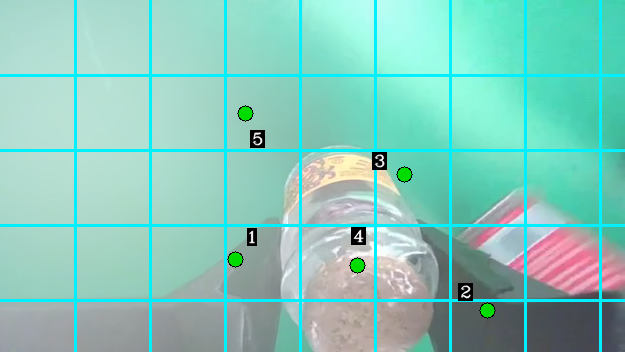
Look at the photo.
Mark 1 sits 75 mm from the camera.
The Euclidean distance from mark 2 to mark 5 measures 120 mm.
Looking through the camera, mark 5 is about 145 mm away.
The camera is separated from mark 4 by 66 mm.
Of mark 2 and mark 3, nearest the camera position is mark 2.
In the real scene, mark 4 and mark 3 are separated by 102 mm, point to point.
